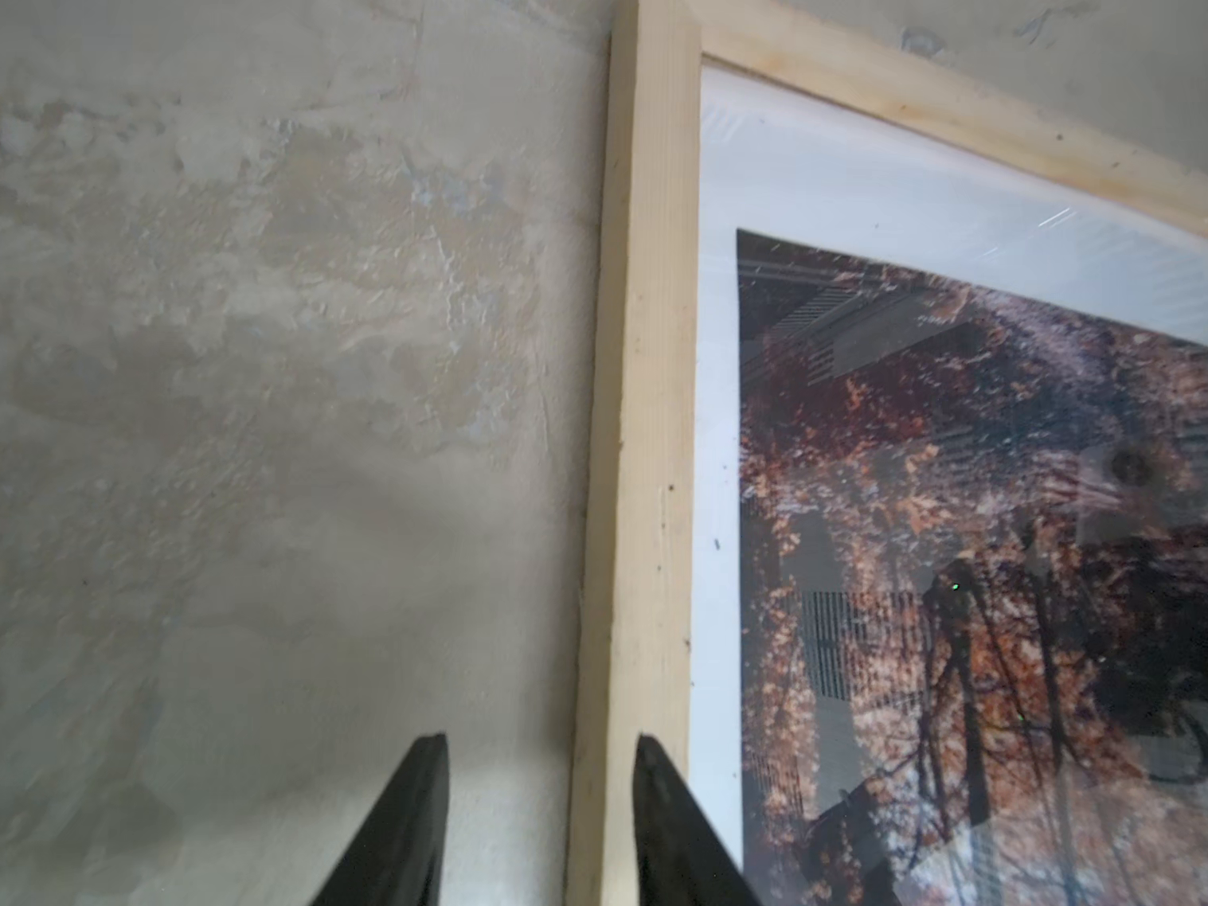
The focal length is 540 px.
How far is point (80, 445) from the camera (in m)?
0.118
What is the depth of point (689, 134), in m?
0.164
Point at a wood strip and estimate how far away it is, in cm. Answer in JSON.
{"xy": [632, 661], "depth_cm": 13.1}
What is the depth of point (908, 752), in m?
0.154
